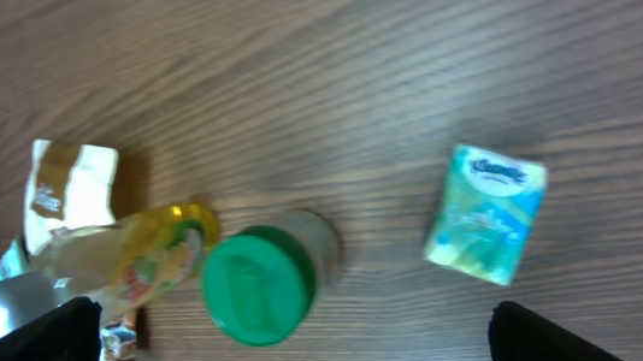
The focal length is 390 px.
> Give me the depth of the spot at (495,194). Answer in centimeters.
22.7 cm.
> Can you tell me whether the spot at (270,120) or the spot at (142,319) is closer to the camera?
The spot at (270,120).
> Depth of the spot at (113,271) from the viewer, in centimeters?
21.6 cm.
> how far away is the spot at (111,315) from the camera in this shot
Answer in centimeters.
22.1 cm.
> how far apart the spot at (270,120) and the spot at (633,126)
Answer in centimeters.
22.8 cm.
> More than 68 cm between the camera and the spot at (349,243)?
No.
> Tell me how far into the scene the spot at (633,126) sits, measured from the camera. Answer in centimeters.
22.8 cm.
